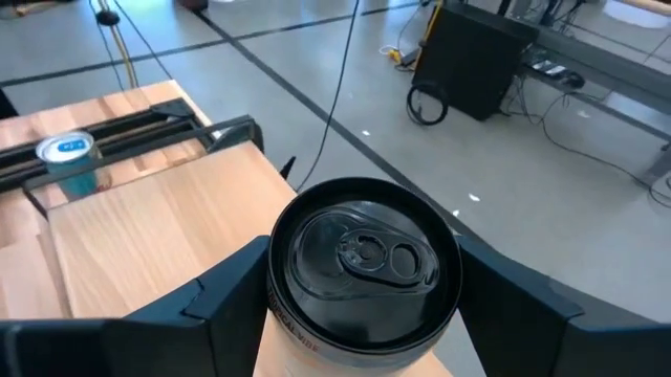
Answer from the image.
Query: Looking at this photo, is the black-topped can at x=361, y=274 farther from the camera than point x=214, y=174? (yes/no)
Result: No.
Query: Looking at this photo, is point x=629, y=341 farther from the camera than point x=410, y=103? (yes/no)
Result: No.
Query: Looking at this photo, is point x=249, y=35 farther from the camera than point x=506, y=356? (yes/no)
Result: Yes.
